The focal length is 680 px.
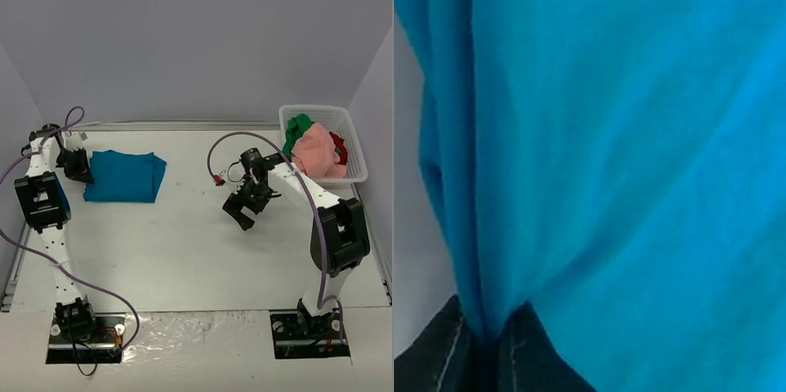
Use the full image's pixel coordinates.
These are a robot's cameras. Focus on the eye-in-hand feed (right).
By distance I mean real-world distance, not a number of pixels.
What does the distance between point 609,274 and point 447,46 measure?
0.074 metres

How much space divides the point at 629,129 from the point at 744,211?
47mm

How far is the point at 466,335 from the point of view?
12.1cm

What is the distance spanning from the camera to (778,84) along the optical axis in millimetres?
185

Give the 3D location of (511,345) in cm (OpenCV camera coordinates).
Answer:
(-1.3, 2.5, 11.3)

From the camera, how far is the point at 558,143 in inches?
6.24

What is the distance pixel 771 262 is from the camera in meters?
0.203

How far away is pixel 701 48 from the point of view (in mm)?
170

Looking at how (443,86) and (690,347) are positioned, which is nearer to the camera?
(443,86)

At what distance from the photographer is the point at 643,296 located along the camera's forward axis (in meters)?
0.186

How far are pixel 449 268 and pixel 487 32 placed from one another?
5.9 centimetres

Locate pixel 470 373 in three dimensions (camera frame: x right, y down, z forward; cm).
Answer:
(-2.1, 3.1, 11.5)

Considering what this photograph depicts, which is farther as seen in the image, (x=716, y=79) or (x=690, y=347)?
(x=690, y=347)

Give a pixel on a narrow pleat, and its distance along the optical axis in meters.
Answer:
(475, 204), 0.141 meters

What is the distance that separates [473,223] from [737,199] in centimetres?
8.2

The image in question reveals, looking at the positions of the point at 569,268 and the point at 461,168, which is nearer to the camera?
the point at 461,168

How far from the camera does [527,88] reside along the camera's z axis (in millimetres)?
149

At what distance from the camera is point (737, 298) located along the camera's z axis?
202 millimetres
